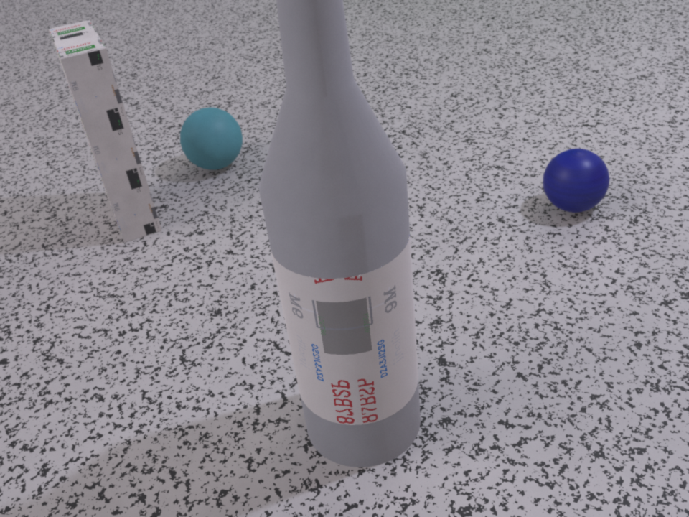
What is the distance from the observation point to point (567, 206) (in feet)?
2.04

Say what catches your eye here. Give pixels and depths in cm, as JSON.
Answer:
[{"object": "ball", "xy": [575, 180], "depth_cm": 60.4}]

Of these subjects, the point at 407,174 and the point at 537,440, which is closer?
the point at 537,440

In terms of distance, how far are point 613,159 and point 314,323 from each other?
1.512 feet

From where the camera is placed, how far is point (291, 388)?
50.1 cm

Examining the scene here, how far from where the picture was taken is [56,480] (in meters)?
0.46

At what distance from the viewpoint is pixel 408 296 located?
1.274 feet

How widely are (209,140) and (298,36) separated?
1.461ft

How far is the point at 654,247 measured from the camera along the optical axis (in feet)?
1.93

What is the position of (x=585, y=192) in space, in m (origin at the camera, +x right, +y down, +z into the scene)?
(0.207, -0.056, 0.606)

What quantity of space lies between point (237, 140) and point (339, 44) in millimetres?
455

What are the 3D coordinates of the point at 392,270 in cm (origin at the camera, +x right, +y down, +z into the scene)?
(2.5, 0.6, 36.4)

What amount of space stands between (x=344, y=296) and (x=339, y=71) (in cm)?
11.2

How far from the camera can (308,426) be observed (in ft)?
1.47

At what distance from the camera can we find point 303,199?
0.33 m

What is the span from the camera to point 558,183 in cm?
61.3

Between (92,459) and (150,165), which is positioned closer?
(92,459)

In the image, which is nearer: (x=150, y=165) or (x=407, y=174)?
(x=407, y=174)
